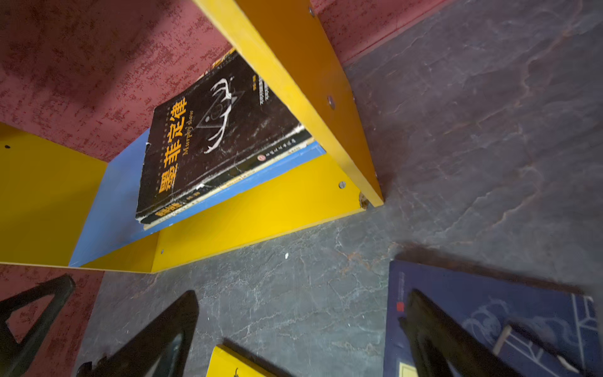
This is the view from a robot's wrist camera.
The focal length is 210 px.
Q: Can you tell how far the black book at (225, 128) is from the camera?
A) 65 millimeters
B) 111 millimeters
C) 192 millimeters
A: C)
Q: Give me the side offset to the black book at (225, 128), measured from the fingertips.
A) right 63 millimeters
B) left 63 millimeters
A: B)
Q: Would a 80 millimeters advance of the TCP along its approach vector fall short of the blue board at (111, 226)?
A) No
B) Yes
A: B)
Q: Before approaching the yellow book at (229, 364), how far must I move horizontally and vertically to be lined up?
A) right 87 millimeters, down 234 millimeters
B) left 87 millimeters, down 234 millimeters
C) left 87 millimeters, up 234 millimeters
D) right 87 millimeters, up 234 millimeters
A: B)
